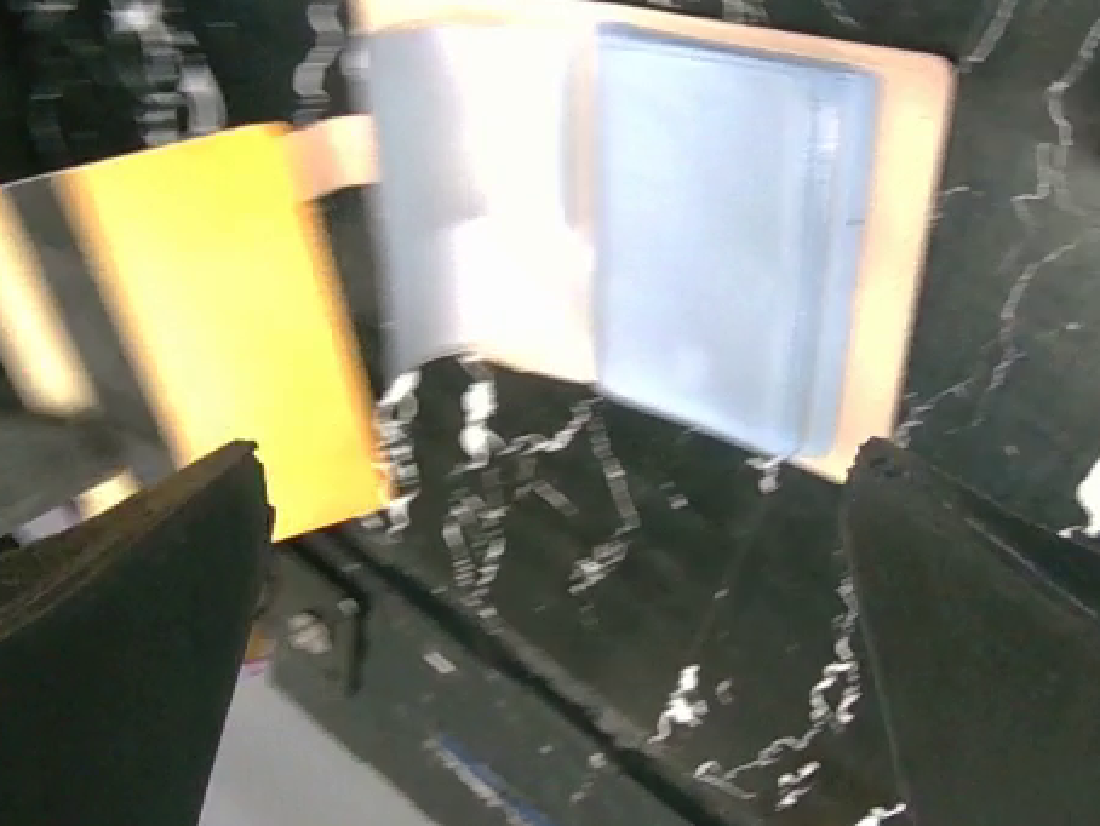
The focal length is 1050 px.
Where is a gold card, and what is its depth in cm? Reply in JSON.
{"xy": [204, 311], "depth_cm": 18.6}
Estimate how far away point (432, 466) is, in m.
0.36
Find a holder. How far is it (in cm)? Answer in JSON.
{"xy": [907, 190], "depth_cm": 21.7}
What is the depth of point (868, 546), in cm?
13.6
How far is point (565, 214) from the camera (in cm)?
26.9
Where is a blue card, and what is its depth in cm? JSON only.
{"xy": [725, 238], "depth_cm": 23.7}
